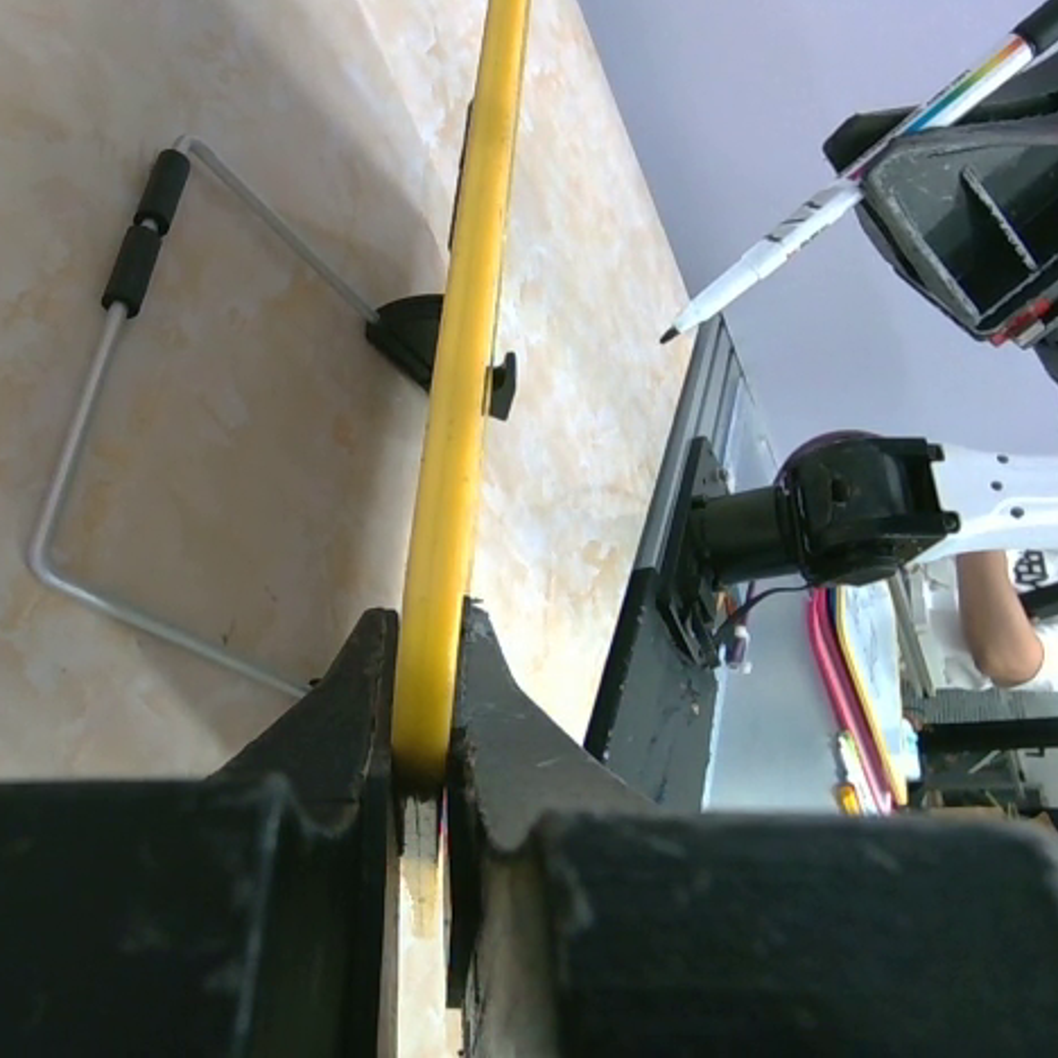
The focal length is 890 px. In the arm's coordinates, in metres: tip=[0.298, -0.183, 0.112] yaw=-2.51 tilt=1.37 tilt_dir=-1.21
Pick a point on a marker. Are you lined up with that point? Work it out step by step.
Marker: pixel (760, 256)
Going straight down, the gripper lands at: (82, 692)
Error right in the picture ≈ 0.133 m
Error up in the picture ≈ 0.142 m
Picture right, in the arm's axes = (cos(yaw), sin(yaw)) = (cos(-2.51), sin(-2.51)) = (-0.807, -0.590)
Picture up, in the arm's axes = (-sin(yaw), cos(yaw)) = (0.590, -0.807)
Move = error right × picture right + error up × picture up = 0.133 × (-0.807, -0.590) + 0.142 × (0.590, -0.807) = (-0.024, -0.193) m
Target = tip + move = (0.298, -0.183) + (-0.024, -0.193) = (0.274, -0.376) m
Length of the move = √((-0.024)² + (-0.193)²) = 0.194 m
Lined up (within 0.02 m)? 0.194 ≥ 0.02, so no
